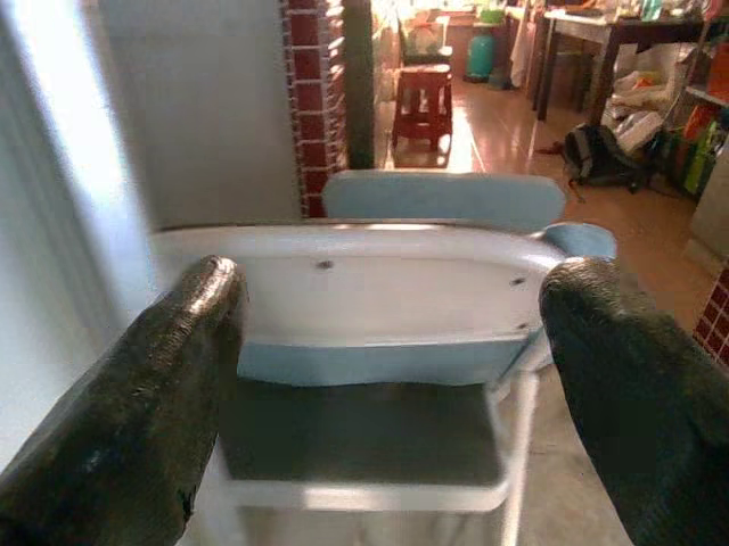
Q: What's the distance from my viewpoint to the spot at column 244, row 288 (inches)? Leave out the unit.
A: 3.9
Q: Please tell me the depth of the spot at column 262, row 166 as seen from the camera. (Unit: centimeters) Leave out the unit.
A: 88.8
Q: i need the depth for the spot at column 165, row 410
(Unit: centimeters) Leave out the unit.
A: 6.3
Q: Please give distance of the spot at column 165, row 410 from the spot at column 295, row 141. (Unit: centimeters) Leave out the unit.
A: 83.1
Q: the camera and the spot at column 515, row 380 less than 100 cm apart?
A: yep
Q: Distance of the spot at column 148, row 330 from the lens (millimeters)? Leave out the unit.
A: 70
